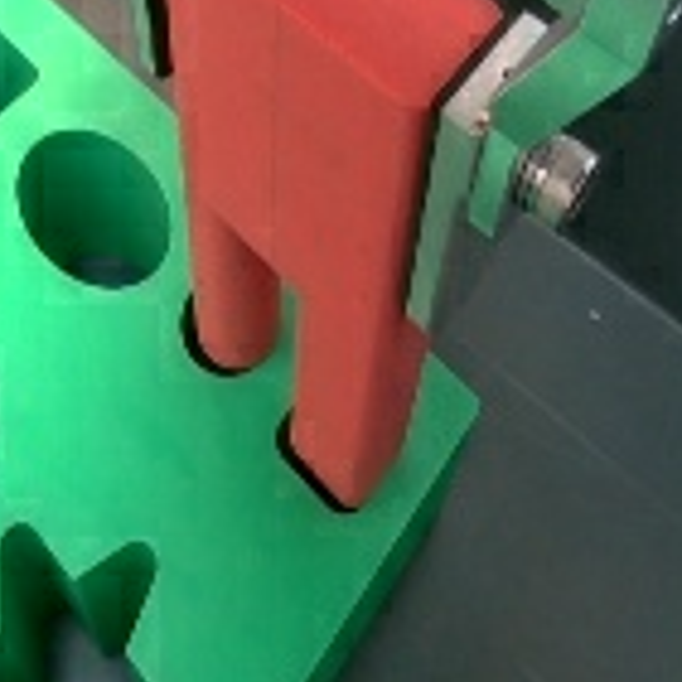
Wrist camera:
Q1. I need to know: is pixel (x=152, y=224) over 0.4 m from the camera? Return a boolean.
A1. False

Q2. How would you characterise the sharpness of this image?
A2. Somewhat soft and low-resolution.

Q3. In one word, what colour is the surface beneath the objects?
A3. Grey

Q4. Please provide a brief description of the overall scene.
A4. A red two-pronged piece stands with its prongs in two openings of a green board, which also has other cut-outs, including a round one. Green and metallic gripper parts, including a silver screw head, are visible at the upper right. The board rests on a dark grey surface.

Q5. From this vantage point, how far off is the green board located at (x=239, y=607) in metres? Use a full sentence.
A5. From the lens, the green board located at (x=239, y=607) is about 0.176 m away.

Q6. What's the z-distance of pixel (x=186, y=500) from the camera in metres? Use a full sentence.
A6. The estimated depth of pixel (x=186, y=500) from the camera is 0.185 m.

